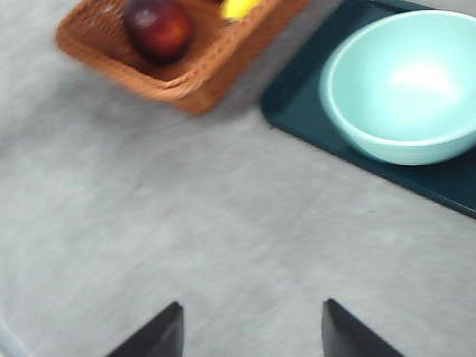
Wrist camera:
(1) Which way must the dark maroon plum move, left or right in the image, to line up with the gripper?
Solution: right
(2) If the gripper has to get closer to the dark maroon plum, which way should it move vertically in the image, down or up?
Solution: up
